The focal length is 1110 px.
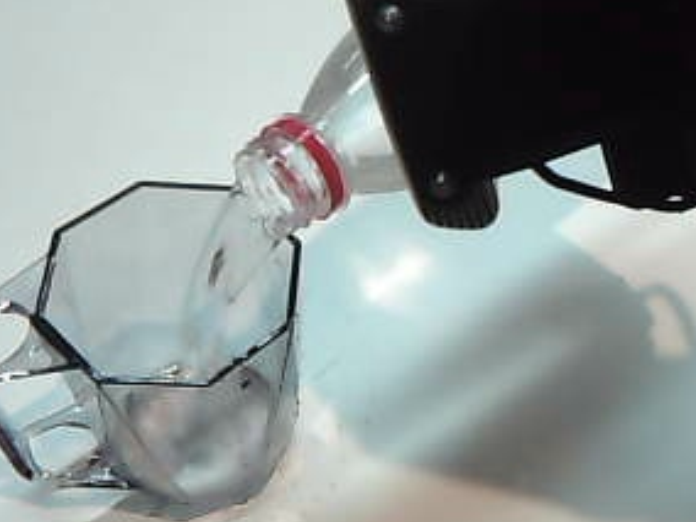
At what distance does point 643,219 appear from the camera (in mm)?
500

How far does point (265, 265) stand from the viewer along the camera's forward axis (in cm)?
38.1

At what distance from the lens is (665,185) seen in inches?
12.84

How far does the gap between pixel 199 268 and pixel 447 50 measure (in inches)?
5.90

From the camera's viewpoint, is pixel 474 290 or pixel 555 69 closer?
pixel 555 69

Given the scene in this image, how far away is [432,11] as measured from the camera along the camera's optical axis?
0.932ft

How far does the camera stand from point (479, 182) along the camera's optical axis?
1.009ft

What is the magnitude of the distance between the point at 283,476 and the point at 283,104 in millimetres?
197

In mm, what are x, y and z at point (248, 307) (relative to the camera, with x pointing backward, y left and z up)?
(-411, 36, -17)

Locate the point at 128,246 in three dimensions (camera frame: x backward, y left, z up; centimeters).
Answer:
(-38.5, 7.3, 0.5)

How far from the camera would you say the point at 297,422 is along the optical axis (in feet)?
1.440

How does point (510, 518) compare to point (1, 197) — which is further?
point (1, 197)

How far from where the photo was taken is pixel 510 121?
29.6 centimetres

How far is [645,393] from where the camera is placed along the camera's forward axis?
0.445 metres

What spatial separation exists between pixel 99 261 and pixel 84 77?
198 mm

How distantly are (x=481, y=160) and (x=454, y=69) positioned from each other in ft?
0.087

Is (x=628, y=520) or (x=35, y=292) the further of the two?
(x=628, y=520)
